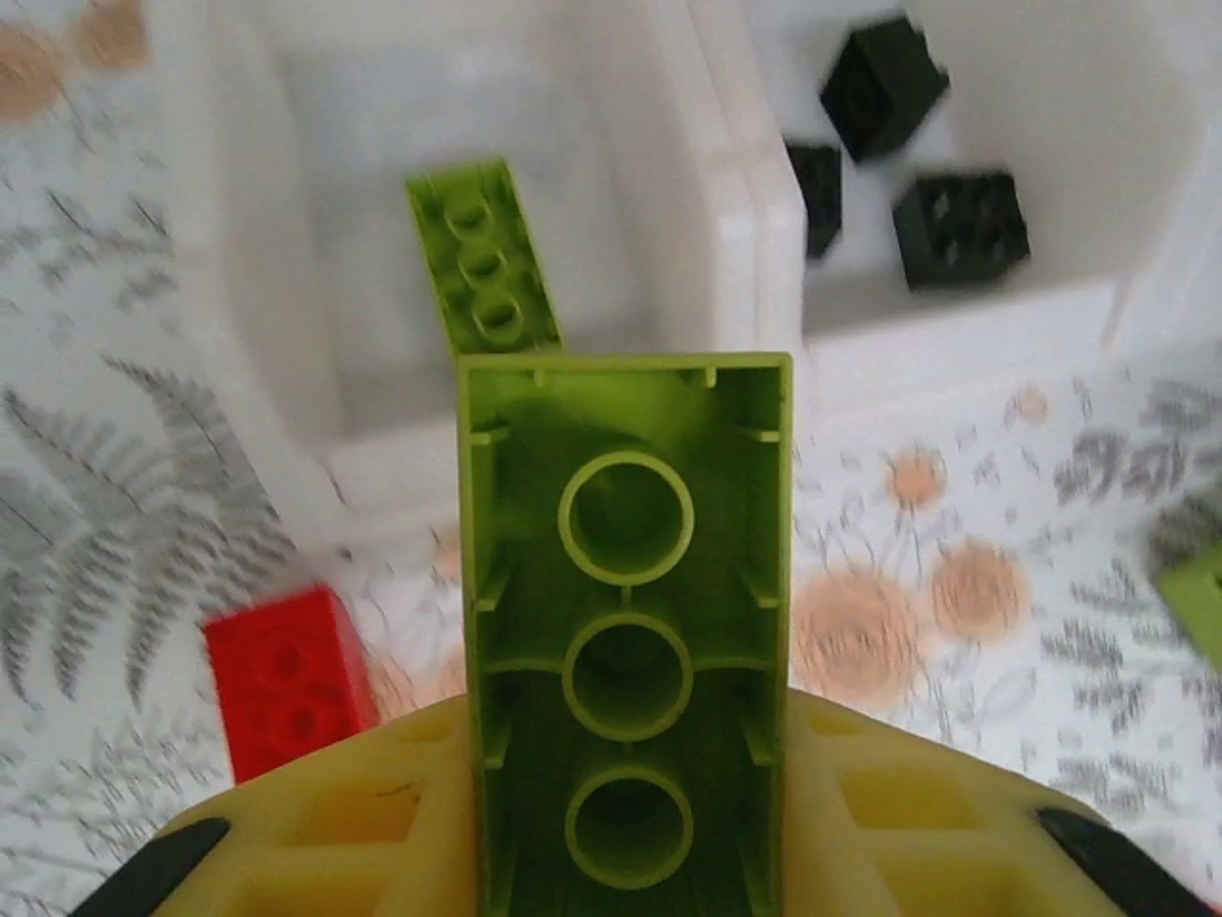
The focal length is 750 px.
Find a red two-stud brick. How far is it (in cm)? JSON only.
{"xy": [294, 696], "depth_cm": 18.6}
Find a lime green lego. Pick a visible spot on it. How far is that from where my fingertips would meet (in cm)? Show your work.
Where the fingertips would meet: pixel (631, 732), depth: about 9.4 cm
Lime green lego: pixel (625, 478), depth: about 8.3 cm
Ahead = object depth - fingertip depth = 8.3 - 9.4 = -1.1 cm
Right of the fingertips: about -0.1 cm
Down from the fingertips: about -3.2 cm
Distance = sqrt(ahead^2 + right^2 + down^2) = sqrt((-1.1)^2 + (-0.1)^2 + (-3.2)^2) = 3.4 cm
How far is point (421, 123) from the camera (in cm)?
24.6
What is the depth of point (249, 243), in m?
0.169
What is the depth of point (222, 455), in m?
0.219
